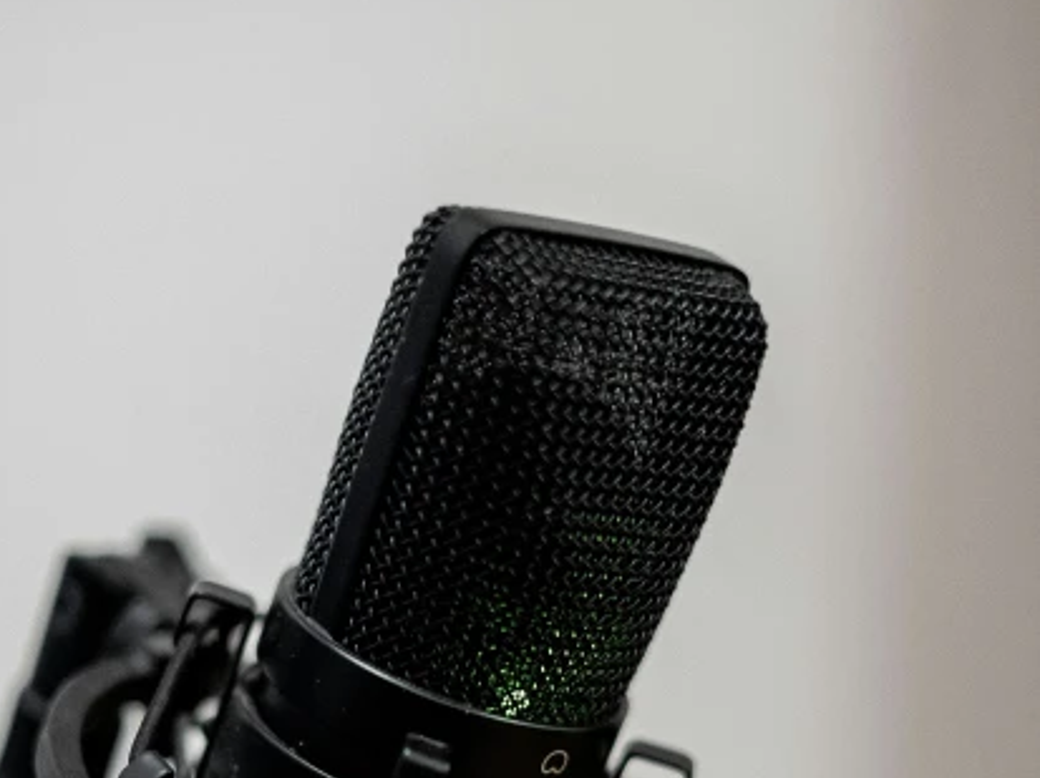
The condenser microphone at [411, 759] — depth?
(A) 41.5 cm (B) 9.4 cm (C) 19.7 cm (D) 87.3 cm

(A) 41.5 cm

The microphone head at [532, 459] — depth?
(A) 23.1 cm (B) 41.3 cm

(B) 41.3 cm

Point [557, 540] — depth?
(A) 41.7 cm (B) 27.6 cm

(A) 41.7 cm

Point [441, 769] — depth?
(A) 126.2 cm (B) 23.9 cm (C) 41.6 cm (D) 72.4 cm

(C) 41.6 cm

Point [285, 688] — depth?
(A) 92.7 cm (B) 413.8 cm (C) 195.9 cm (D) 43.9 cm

(D) 43.9 cm

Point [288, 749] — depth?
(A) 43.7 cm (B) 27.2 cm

(A) 43.7 cm

